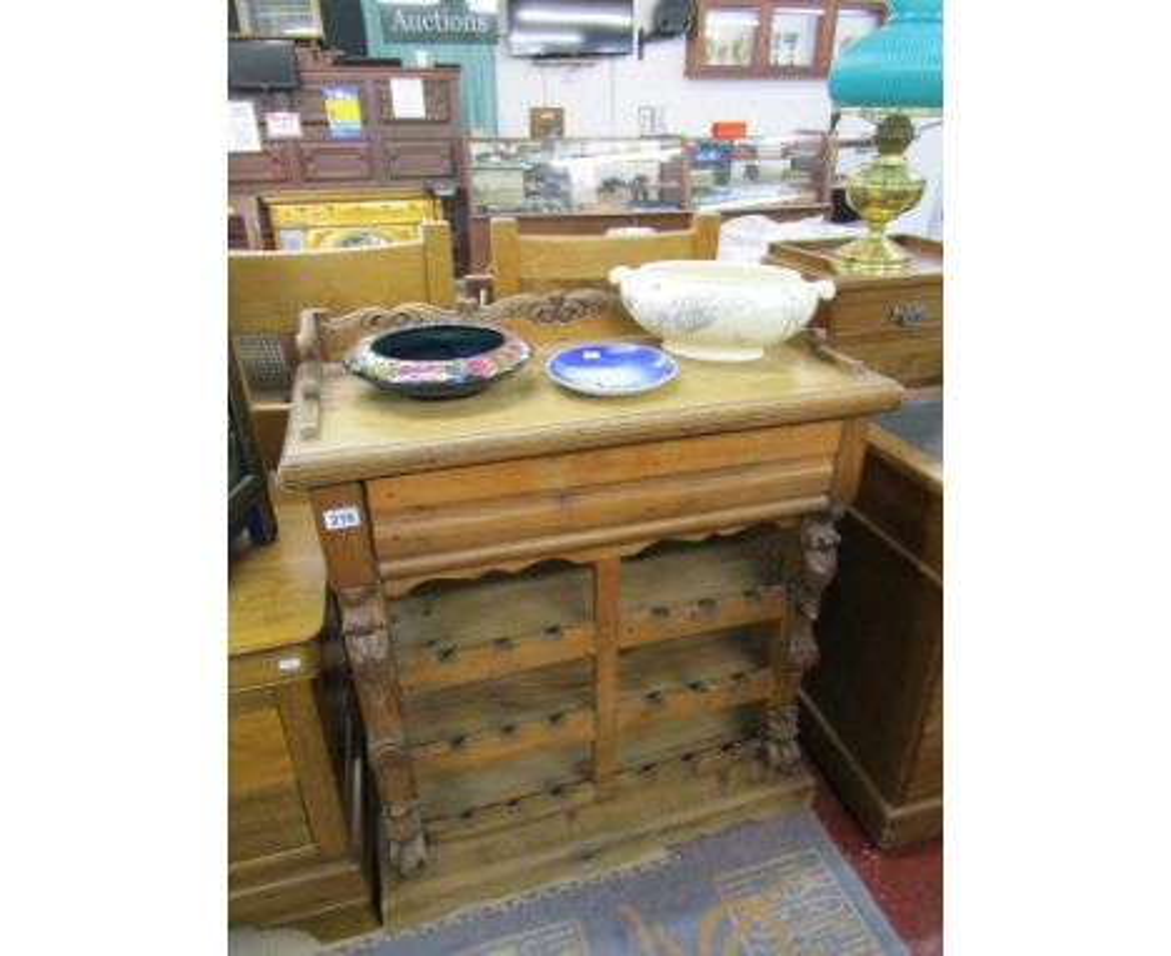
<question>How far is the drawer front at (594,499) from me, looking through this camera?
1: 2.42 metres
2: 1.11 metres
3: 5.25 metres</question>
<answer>2</answer>
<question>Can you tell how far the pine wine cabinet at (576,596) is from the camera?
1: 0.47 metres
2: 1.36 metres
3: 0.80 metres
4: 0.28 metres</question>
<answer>2</answer>
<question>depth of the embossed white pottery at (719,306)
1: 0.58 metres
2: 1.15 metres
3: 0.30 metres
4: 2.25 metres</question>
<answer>2</answer>
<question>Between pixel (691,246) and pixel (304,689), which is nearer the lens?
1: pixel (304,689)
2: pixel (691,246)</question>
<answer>1</answer>
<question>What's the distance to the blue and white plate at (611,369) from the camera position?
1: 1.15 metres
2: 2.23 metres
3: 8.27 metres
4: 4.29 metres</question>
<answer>1</answer>
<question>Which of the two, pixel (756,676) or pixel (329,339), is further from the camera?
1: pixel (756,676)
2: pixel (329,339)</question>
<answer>1</answer>
